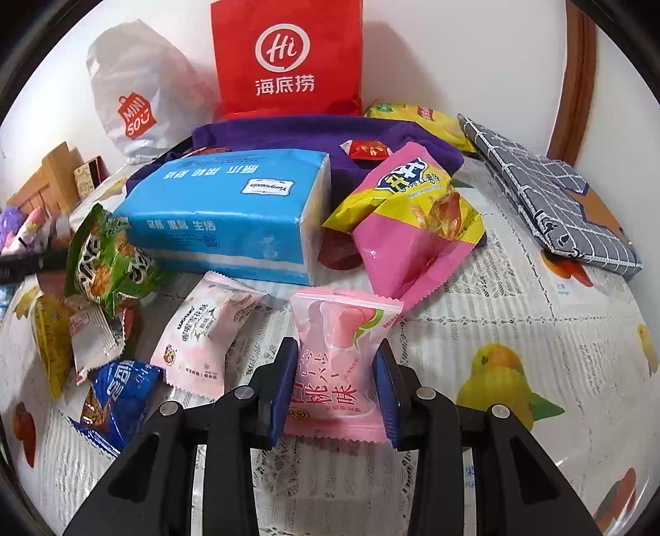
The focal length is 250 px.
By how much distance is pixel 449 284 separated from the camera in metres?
0.158

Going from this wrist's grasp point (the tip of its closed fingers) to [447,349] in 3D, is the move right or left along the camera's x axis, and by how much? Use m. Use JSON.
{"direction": "right", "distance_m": 0.061}

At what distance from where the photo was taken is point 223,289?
0.133 metres

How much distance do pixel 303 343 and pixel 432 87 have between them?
1.650 ft

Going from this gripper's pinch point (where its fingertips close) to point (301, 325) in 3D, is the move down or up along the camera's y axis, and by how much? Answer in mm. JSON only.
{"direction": "up", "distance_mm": 18}

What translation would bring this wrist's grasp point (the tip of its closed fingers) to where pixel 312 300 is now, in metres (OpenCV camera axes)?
(-0.010, -0.029, -0.028)

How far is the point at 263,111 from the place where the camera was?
1.062ft

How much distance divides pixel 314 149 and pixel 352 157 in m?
0.076

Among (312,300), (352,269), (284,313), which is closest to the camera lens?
(312,300)

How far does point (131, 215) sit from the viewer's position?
4.88 inches

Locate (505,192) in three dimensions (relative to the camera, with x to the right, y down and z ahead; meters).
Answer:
(0.212, -0.110, 0.252)

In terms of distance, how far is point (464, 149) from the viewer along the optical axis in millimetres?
323

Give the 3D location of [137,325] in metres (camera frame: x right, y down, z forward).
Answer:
(-0.134, 0.030, 0.132)

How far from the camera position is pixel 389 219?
131 millimetres

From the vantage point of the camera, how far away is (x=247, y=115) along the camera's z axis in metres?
0.330

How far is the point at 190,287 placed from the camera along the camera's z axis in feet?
0.506

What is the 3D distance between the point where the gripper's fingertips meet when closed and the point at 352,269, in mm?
59

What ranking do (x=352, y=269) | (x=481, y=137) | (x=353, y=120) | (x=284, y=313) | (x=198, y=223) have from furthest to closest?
(x=353, y=120) → (x=481, y=137) → (x=352, y=269) → (x=284, y=313) → (x=198, y=223)

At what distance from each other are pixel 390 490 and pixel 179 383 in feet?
0.372

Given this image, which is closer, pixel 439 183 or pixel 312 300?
pixel 312 300

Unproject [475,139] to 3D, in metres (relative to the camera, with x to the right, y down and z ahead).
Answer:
(0.199, -0.200, 0.280)

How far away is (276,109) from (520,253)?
0.377m

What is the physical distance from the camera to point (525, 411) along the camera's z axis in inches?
3.82

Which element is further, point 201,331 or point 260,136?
point 260,136

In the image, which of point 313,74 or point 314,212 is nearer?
point 314,212

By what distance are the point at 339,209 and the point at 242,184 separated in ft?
0.193

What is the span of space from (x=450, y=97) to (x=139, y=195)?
1.695 ft
